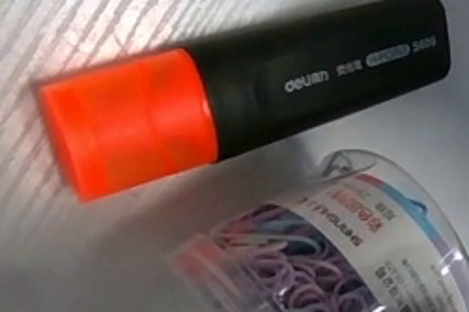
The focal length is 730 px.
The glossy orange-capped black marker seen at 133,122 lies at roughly 156 millimeters from the camera.
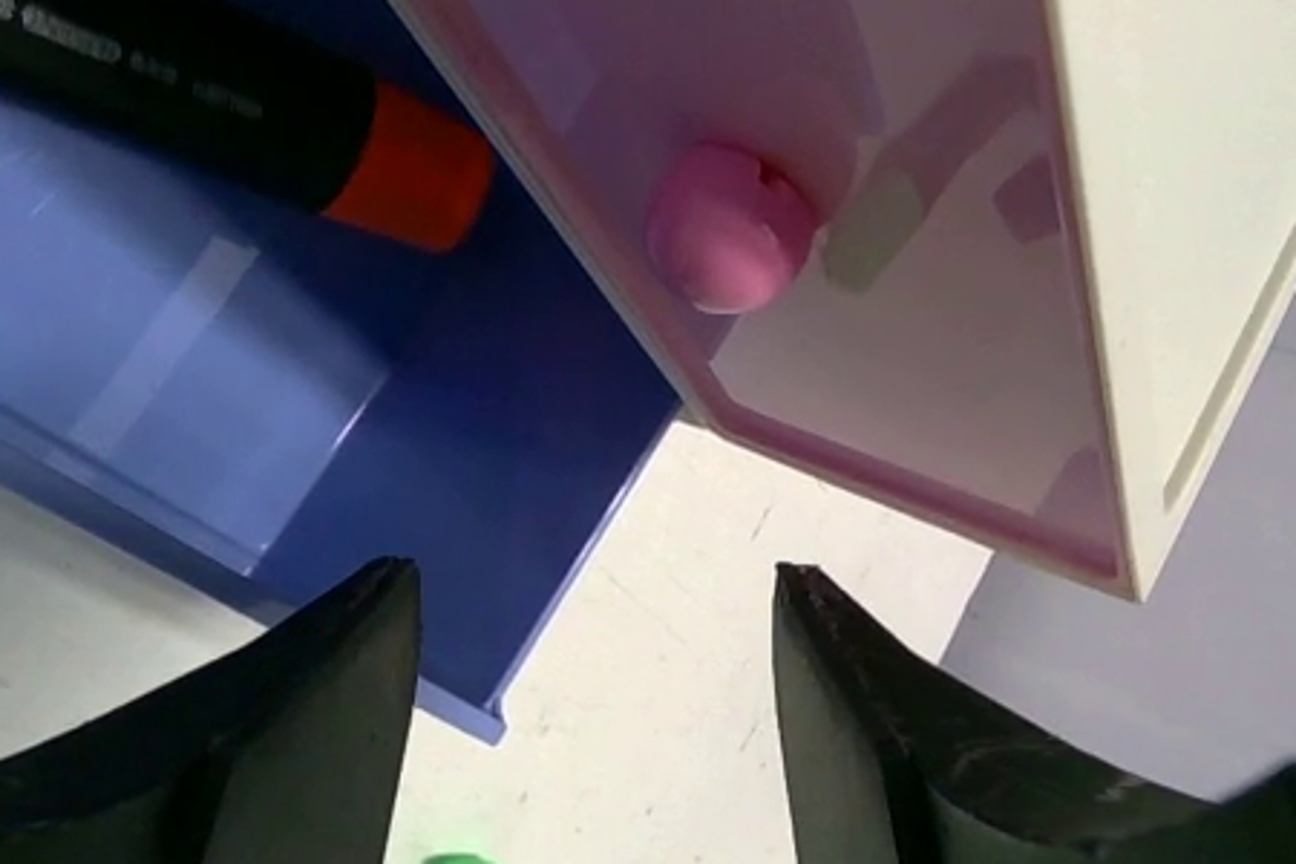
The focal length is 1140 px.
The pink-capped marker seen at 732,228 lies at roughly 121 millimeters from the camera.
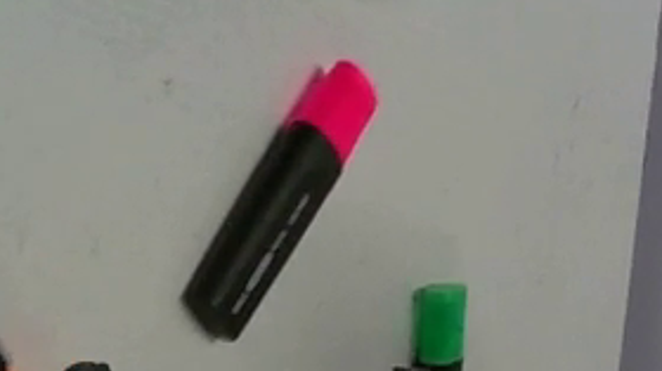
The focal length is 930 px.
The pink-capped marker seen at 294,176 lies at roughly 301 millimeters from the camera.
